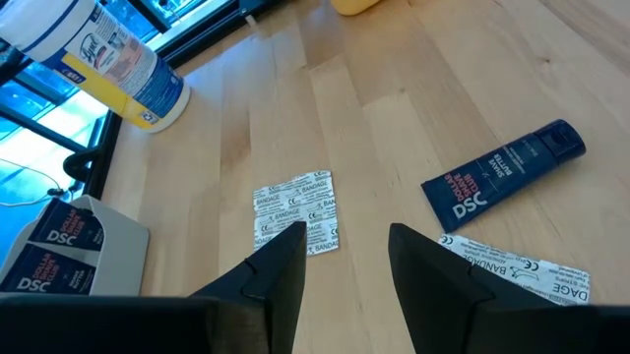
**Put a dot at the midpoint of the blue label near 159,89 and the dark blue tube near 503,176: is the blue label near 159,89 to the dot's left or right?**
left

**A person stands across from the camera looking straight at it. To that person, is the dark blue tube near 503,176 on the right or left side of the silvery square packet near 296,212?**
left

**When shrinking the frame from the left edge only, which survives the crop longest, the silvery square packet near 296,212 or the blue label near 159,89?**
the silvery square packet

